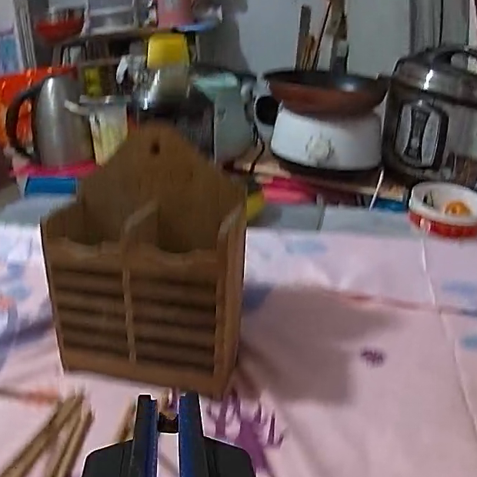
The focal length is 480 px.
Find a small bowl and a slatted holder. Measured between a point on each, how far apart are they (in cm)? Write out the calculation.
Small bowl: pixel (457, 221), depth ≈ 53.0 cm
Slatted holder: pixel (145, 259), depth ≈ 32.7 cm
Offset in the image plane ≈ 39.5 cm
Depth offset = 53.0 - 32.7 = 20.3 cm
Distance = √(offset in the image plane² + depth offset²) = √(39.5² + 20.3²) = 44.4 cm
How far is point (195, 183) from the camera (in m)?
0.354
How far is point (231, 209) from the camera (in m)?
0.350
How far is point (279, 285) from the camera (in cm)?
49.3
